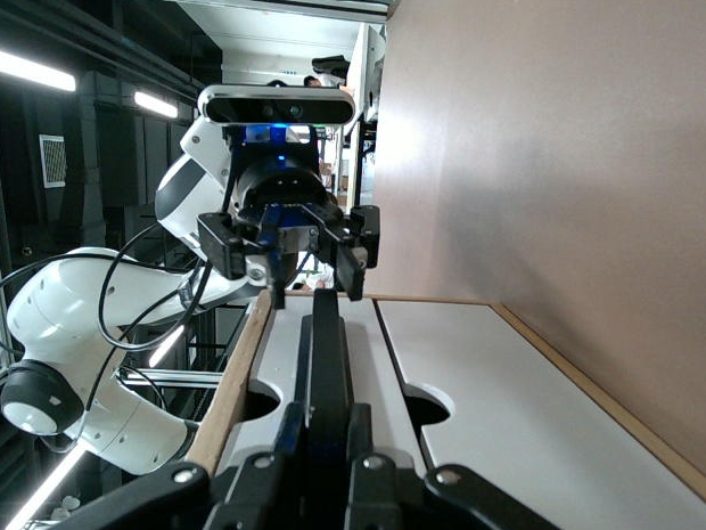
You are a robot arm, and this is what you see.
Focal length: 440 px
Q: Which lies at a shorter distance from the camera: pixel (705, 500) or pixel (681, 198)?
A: Pixel (705, 500).
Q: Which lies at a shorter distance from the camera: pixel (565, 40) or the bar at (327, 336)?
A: The bar at (327, 336).
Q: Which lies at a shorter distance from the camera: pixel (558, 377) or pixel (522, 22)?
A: Pixel (558, 377).
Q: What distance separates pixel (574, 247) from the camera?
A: 27.1 centimetres.
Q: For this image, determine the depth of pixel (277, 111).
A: 30.2 centimetres.
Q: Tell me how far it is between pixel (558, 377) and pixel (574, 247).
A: 8.6 centimetres.
